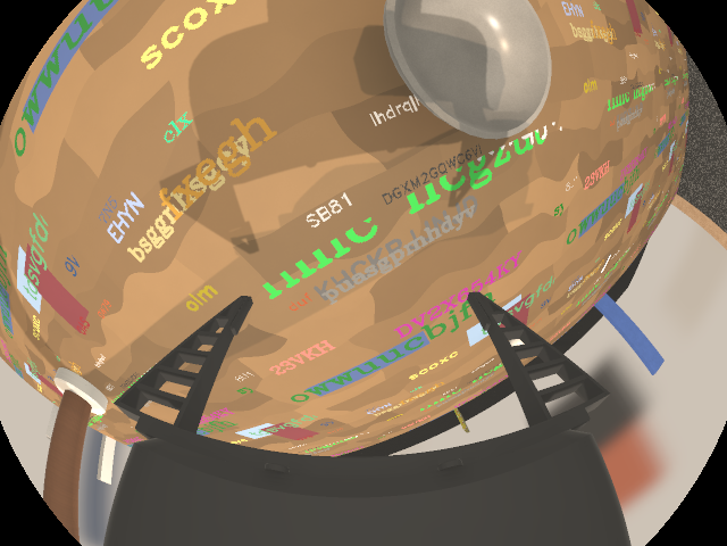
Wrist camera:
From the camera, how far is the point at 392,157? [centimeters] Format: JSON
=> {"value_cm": 10.8}
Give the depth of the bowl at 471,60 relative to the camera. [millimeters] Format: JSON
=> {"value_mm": 79}
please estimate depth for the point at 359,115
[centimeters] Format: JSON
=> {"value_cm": 9.3}
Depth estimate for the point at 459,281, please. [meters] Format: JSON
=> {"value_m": 0.175}
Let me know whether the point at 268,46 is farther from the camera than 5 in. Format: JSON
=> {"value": false}
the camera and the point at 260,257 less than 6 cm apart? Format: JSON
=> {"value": false}
